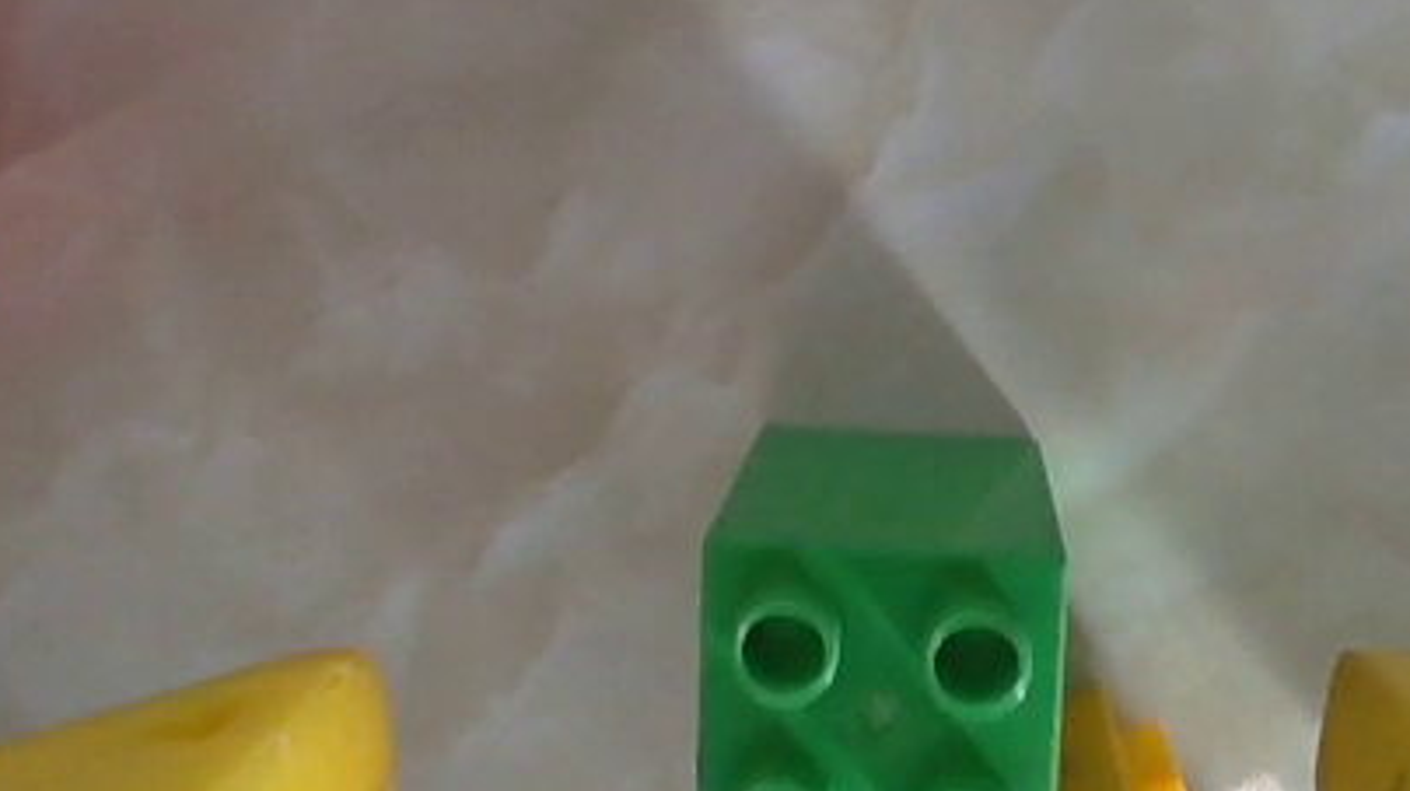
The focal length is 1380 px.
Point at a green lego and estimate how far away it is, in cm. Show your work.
Position in the image: (886, 572)
Edge pixels: (705, 656), (1061, 668)
Apparent size = √((1061 - 705)² + (668 - 656)²) = 356 px
Physical size ≈ 3.0 cm
Depth = focal length × physical size / apparent size = 1380 × 3.0 / 356 = 11.6 cm
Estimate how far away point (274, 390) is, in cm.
16.1
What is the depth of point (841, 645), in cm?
11.5
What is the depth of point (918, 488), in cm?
13.5
